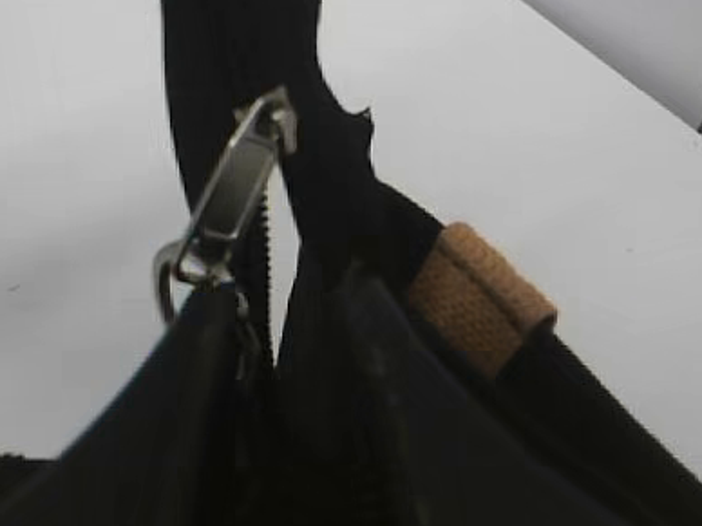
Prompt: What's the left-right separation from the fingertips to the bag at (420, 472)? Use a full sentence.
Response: Taken left-right from the claw, the bag at (420, 472) is located 1.1 cm to the right.

